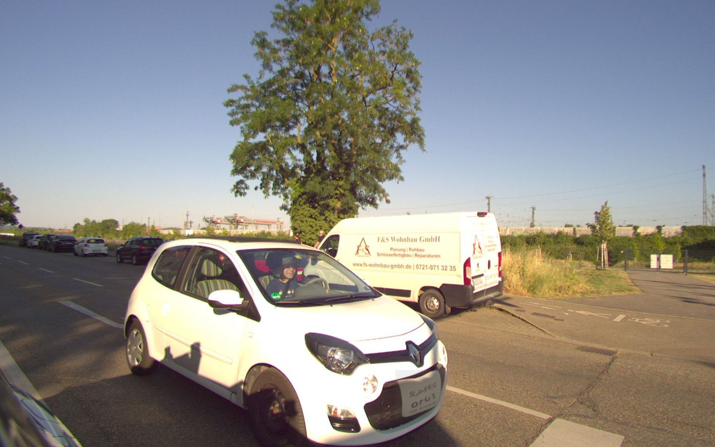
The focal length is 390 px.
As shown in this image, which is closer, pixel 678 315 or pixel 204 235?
pixel 204 235

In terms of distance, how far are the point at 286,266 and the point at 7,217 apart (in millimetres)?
86744

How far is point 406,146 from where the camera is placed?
85.5 feet

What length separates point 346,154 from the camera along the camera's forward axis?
68.5 ft

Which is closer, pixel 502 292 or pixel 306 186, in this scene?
pixel 502 292

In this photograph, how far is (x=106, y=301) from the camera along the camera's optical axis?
29.8ft

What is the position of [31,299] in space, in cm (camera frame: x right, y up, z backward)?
(-736, -166, -892)

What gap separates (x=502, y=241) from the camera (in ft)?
33.2

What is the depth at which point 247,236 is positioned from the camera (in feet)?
12.4

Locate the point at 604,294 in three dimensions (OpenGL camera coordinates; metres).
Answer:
(8.55, -2.38, -13.60)

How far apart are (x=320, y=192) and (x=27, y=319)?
1497 cm

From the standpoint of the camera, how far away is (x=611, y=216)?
32845 mm

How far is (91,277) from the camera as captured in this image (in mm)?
15224

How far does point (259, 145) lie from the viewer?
21439 mm

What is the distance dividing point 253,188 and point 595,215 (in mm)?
28100

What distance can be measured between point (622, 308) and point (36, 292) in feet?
50.0

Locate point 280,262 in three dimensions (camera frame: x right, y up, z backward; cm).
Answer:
(-81, -40, -418)

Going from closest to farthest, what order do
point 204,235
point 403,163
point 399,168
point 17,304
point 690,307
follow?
point 204,235 < point 17,304 < point 690,307 < point 399,168 < point 403,163

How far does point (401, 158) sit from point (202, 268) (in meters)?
22.1

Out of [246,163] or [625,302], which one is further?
[246,163]

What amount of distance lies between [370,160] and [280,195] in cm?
607

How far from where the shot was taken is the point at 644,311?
10314 mm

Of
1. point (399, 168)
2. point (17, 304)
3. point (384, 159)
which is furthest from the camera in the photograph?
point (399, 168)
